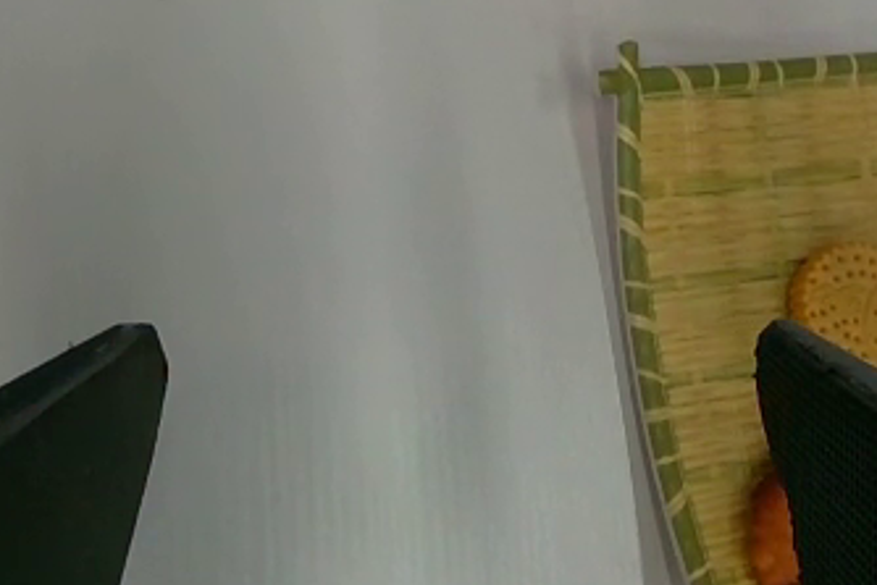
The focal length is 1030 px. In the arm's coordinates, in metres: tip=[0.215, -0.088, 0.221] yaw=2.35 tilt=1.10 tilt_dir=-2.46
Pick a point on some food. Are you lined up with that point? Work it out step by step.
Food: pixel (846, 295)
Where the gripper would land if it went straight down: (348, 406)
Error right in the picture ≈ 0.178 m
Error up in the picture ≈ 0.041 m
Picture right, in the arm's axes = (cos(yaw), sin(yaw)) = (cos(2.35), sin(2.35)) = (-0.703, 0.711)
Picture up, in the arm's axes = (-sin(yaw), cos(yaw)) = (-0.711, -0.703)
Move = error right × picture right + error up × picture up = 0.178 × (-0.703, 0.711) + 0.041 × (-0.711, -0.703) = (-0.154, 0.098) m
Goal = tip + move = (0.215, -0.088) + (-0.154, 0.098) = (0.061, 0.010) m
Distance to move = √((-0.154)² + 0.098²) = 0.183 m
Lined up (within 0.02 m)? 0.183 ≥ 0.02, so no
